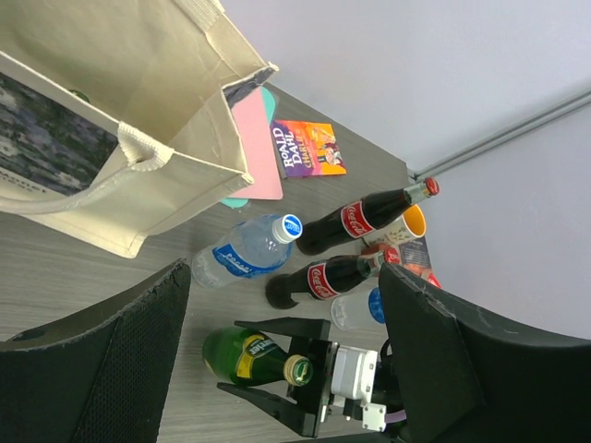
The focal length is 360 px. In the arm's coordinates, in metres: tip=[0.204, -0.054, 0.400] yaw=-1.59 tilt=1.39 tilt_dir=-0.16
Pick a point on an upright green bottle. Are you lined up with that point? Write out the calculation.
Upright green bottle: at (245, 354)
Spot straight below the gripper: (86, 354)
Gap right in the picture ≈ 0.139 m
Gap up in the picture ≈ -0.001 m
Picture right, in the arm's axes = (cos(yaw), sin(yaw)) = (cos(-1.59), sin(-1.59)) = (-0.019, -1.000)
Picture up, in the arm's axes = (-sin(yaw), cos(yaw)) = (1.000, -0.019)
Move = gap right * picture right + gap up * picture up = 0.139 * (-0.019, -1.000) + (-0.001) * (1.000, -0.019) = (-0.004, -0.139) m
New position = tip + move = (0.204, -0.054) + (-0.004, -0.139) = (0.200, -0.193) m
Distance to move = sqrt((-0.004)^2 + (-0.139)^2) = 0.139 m
Lined up (within 0.02 m)? 0.139 >= 0.02, so no
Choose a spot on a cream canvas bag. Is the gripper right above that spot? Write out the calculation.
Cream canvas bag: at (139, 83)
Spot straight below the gripper: (86, 354)
Gap right in the picture ≈ -0.041 m (as if seen from straight overhead; perspective puts the point's pixel right of the landing spot)
Gap up in the picture ≈ 0.259 m
Picture right, in the arm's axes = (cos(yaw), sin(yaw)) = (cos(-1.59), sin(-1.59)) = (-0.019, -1.000)
Picture up, in the arm's axes = (-sin(yaw), cos(yaw)) = (1.000, -0.019)
Move = gap right * picture right + gap up * picture up = -0.041 * (-0.019, -1.000) + 0.259 * (1.000, -0.019) = (0.260, 0.036) m
New position = tip + move = (0.204, -0.054) + (0.260, 0.036) = (0.464, -0.018) m
Distance to move = sqrt(0.260^2 + 0.036^2) = 0.262 m
Lined up (within 0.02 m)? 0.262 >= 0.02, so no
